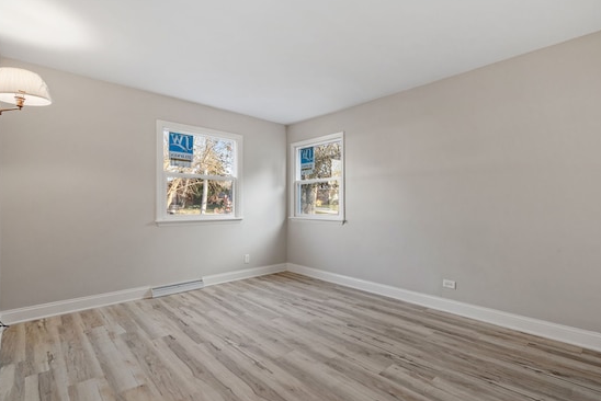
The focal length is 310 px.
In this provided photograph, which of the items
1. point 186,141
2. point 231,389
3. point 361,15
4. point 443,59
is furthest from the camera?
point 186,141

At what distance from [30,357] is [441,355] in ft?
10.6

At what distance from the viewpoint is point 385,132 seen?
4084 millimetres

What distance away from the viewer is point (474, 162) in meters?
3.22

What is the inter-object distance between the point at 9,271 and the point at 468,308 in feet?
15.4

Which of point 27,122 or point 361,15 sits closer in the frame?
point 361,15

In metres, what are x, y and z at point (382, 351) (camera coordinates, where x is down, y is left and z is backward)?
(1.25, -0.68, -2.49)

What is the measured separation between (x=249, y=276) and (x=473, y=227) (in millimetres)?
3367

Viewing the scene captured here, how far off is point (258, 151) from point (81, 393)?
386 centimetres

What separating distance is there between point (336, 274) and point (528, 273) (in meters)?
2.52

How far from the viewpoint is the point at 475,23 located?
2447 mm

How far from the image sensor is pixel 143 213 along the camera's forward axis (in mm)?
4067

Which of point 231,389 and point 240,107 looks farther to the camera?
point 240,107

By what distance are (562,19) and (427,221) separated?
2.16 meters

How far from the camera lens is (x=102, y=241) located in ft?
12.3

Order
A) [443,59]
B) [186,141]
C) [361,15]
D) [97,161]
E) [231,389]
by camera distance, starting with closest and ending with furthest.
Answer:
[231,389], [361,15], [443,59], [97,161], [186,141]

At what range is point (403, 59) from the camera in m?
3.08

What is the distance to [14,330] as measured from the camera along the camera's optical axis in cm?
307

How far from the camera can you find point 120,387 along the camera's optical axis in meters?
2.10

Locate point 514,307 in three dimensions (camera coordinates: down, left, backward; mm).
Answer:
(1046, -2099, -2878)

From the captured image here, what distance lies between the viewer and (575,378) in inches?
79.8

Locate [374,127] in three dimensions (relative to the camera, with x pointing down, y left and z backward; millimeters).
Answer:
(-995, -1022, -4215)
